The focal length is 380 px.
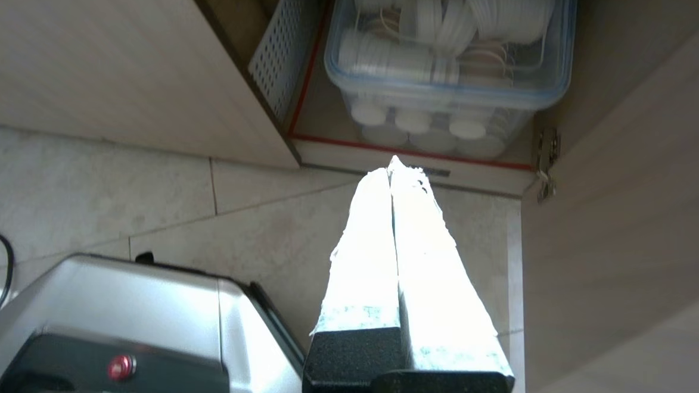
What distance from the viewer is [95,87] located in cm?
55.9

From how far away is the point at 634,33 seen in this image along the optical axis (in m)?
0.365

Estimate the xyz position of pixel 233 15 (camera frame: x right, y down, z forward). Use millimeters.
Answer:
(-153, -239, 507)

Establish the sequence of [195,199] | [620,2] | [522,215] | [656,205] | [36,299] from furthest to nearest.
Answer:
[195,199]
[522,215]
[36,299]
[620,2]
[656,205]

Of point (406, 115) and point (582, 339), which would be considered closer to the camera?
point (582, 339)

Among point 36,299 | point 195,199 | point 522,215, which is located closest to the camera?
point 36,299

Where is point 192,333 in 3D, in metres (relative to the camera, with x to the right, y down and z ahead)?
(-0.193, 0.168, 0.469)

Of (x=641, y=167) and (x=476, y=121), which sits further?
(x=476, y=121)

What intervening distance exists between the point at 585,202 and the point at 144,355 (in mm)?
560

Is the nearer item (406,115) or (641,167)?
(641,167)

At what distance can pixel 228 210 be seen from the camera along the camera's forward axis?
787 mm

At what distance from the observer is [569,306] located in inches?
18.05

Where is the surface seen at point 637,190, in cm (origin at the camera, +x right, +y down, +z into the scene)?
(26.3, -0.5, 34.0)

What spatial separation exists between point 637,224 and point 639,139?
0.079 metres

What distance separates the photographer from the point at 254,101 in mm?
501

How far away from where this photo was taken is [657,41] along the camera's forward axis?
0.328 m

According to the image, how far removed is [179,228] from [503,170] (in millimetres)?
632

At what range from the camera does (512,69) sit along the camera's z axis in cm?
46.6

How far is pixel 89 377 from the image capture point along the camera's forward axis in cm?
47.0

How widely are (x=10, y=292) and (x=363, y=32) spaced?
863 mm

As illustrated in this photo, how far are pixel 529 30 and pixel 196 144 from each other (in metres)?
0.583

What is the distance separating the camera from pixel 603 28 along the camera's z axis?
1.402ft

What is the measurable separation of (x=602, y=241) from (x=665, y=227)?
0.327 feet
